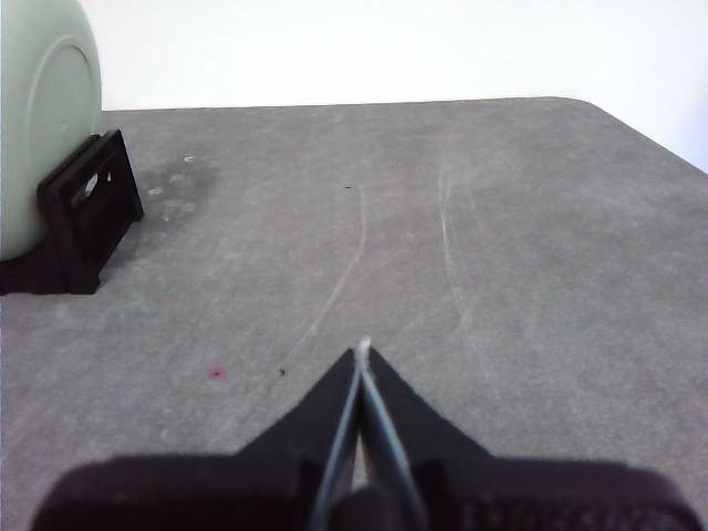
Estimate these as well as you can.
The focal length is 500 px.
Say the depth of the surface at x=656, y=127. [mm] -> 766
Say the depth of the green plate seen at x=44, y=111. [mm] -> 311
Say the depth of the surface at x=503, y=266. [mm] -> 378
Say the depth of the surface at x=143, y=269. [mm] -> 375
